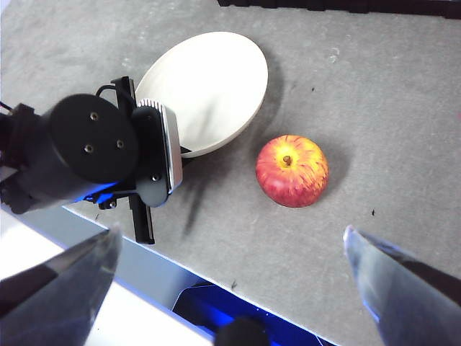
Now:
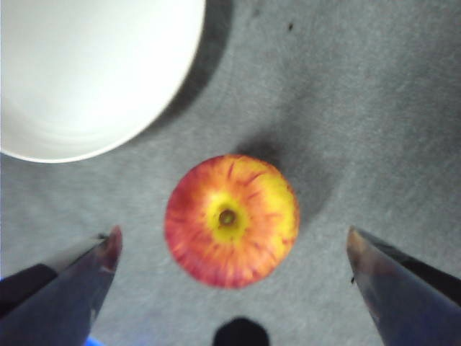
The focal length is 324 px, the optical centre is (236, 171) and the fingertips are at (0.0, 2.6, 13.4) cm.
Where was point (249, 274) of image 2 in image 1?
[301, 180]
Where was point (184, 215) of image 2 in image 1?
[265, 159]
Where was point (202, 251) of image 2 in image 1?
[276, 173]
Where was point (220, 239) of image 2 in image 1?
[284, 168]
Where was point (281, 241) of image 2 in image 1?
[315, 162]
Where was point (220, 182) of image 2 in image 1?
[282, 143]
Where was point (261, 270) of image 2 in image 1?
[306, 177]
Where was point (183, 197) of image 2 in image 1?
[264, 152]
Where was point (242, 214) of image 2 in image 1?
[294, 155]
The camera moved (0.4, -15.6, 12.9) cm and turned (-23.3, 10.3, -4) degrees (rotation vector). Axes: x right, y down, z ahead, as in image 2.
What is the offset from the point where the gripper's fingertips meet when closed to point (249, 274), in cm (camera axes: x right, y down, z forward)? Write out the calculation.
In image 1: (301, 180)
Lens distortion: small
Corrected for the turn = (301, 180) rotated by (23.3, -10.3, 4) degrees = (248, 46)
Disparity in y = 46 - 274 = -228 px
Pixels from centre = 46 - 171 = -125 px
Depth = (focal length * move down - pixels from centre * move ahead) / disparity = (324 * (-15.6) - (-125) * 12.9) / (-228) = (-5054.4 - (-1612.5)) / (-228) = -3441.9 / (-228) = 15.1 cm
Right of the camera = (x - centre x) * depth / focal length = (249 - 236) * 15.1 / 324 = 0.6 cm
Down from the camera = (y - centre y) * depth / focal length = (274 - 171) * 15.1 / 324 = 4.8 cm
From the fingertips = (right, down, depth) - fingertips = (0.6, 4.8, 15.1) - (0.0, 2.6, 13.4) = (0.6, 2.2, 1.7) cm
If I closed now, would that point be between the fingertips? no
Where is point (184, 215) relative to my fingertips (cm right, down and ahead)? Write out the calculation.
In image 1: (265, 159)
Lens distortion: small
Corrected for the turn = (265, 159) rotated by (23.3, -10.3, 4) degrees = (212, 17)
Disparity in y = 17 - 215 = -198 px
Pixels from centre = 17 - 171 = -154 px
Depth = (focal length * move down - pixels from centre * move ahead) / disparity = (324 * (-15.6) - (-154) * 12.9) / (-198) = (-5054.4 - (-1986.6)) / (-198) = -3067.8 / (-198) = 15.5 cm
Right of the camera = (x - centre x) * depth / focal length = (184 - 236) * 15.5 / 324 = -2.5 cm
Down from the camera = (y - centre y) * depth / focal length = (215 - 171) * 15.5 / 324 = 2.1 cm
From the fingertips = (right, down, depth) - fingertips = (-2.5, 2.1, 15.5) - (0.0, 2.6, 13.4) = (-2.5, -0.5, 2.1) cm
If I closed now, would that point be between the fingertips? no
